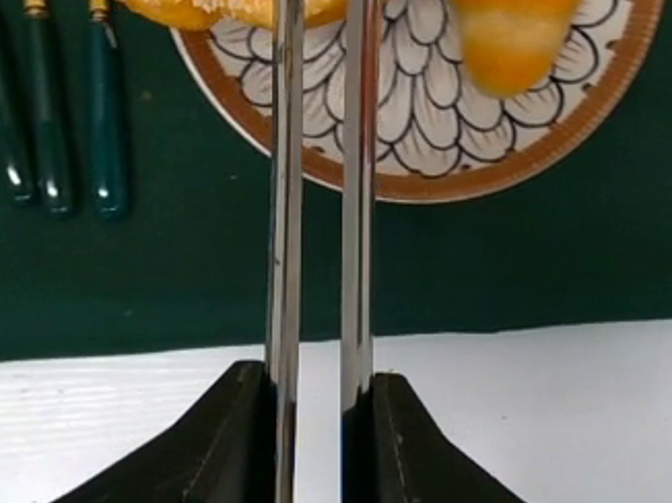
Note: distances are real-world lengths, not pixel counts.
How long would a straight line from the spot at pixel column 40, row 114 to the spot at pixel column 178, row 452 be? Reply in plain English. They're about 27.5 cm apart.
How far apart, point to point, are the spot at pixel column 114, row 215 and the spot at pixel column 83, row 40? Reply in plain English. 7.4 cm
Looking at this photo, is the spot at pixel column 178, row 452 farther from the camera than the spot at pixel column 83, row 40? No.
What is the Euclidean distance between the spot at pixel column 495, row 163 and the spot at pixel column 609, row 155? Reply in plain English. Straight line: 6.6 cm.
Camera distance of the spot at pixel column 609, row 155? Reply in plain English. 37.2 cm.
